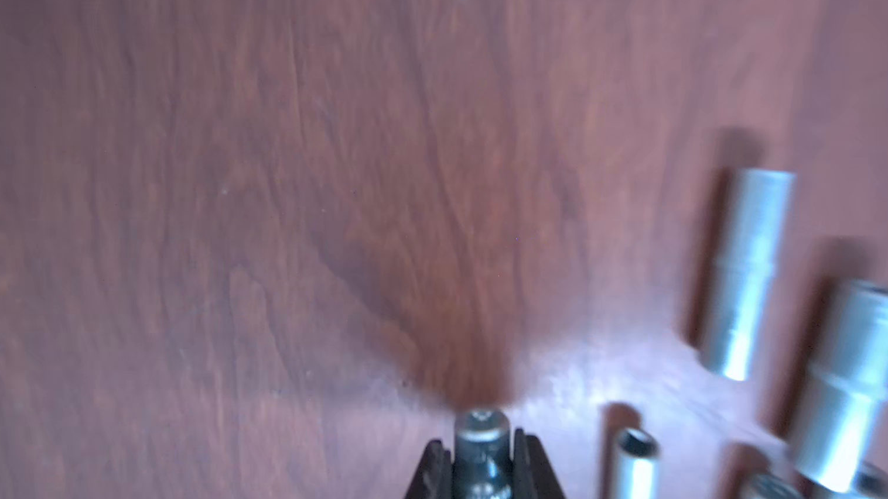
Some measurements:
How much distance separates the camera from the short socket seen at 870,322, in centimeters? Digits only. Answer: 9.5
